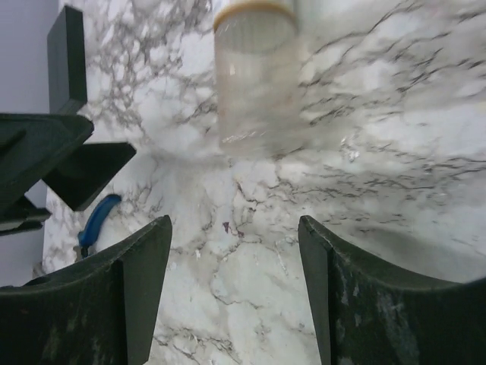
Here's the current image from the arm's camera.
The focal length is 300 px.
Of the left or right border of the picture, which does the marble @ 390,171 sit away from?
left
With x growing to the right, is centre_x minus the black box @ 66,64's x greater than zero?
yes
